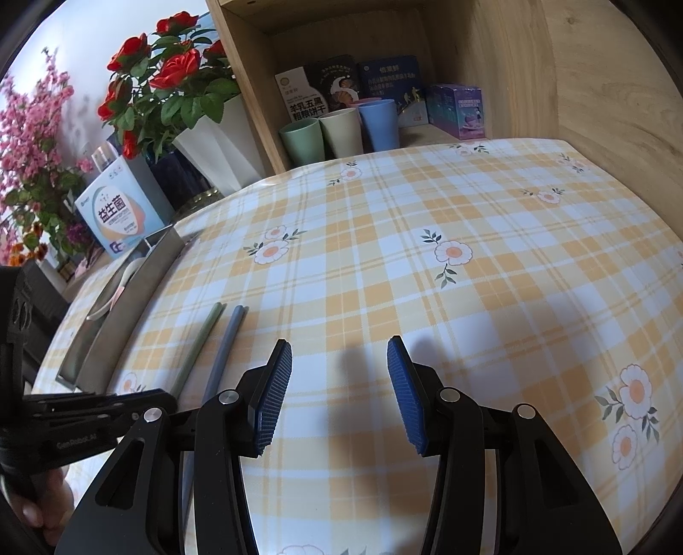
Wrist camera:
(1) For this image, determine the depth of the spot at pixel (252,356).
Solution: 7.0 inches
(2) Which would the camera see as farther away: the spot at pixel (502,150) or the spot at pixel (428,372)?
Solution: The spot at pixel (502,150)
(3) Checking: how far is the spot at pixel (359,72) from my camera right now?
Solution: 18.9 inches
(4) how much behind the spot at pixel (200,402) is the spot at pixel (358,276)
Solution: 1.9 inches
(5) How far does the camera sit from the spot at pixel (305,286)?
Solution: 8.4 inches
